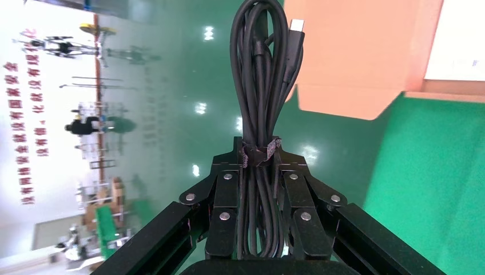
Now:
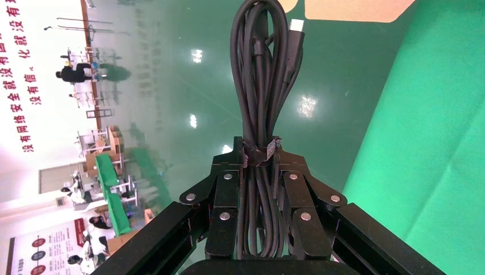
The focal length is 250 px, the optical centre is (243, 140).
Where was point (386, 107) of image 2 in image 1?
[377, 185]
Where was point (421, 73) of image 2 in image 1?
[404, 157]
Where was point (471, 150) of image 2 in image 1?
[460, 234]
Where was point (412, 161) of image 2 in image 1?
[407, 239]
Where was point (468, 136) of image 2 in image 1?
[455, 219]
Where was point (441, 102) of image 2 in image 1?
[426, 185]
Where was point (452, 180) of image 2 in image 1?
[448, 262]
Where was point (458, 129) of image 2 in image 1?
[445, 212]
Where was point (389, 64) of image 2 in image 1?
[376, 147]
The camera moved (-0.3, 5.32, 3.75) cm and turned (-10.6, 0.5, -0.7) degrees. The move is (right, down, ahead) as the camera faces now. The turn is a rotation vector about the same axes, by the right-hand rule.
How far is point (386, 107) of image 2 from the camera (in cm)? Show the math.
Match in image 1: (377, 185)
Lens distortion: small
Corrected for the turn = (377, 185) rotated by (10.6, -0.5, 0.7) degrees = (372, 140)
Parallax in y = 140 - 107 = 33 px
Pixels from centre = 140 - 140 = 0 px
Depth = (focal length * move down - pixels from centre * move ahead) / parallax = (250 * 5.32 - 0 * 3.75) / 33 = (1330 - 0) / 33 = 1330 / 33 = 40.3 cm
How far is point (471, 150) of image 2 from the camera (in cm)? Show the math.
Match in image 1: (460, 234)
Lens distortion: small
Corrected for the turn = (460, 234) rotated by (10.6, -0.5, 0.7) degrees = (445, 186)
Parallax in y = 186 - 150 = 36 px
Pixels from centre = 186 - 140 = 46 px
Depth = (focal length * move down - pixels from centre * move ahead) / parallax = (250 * 5.32 - 46 * 3.75) / 36 = (1330 - 172.5) / 36 = 1157.5 / 36 = 32.2 cm
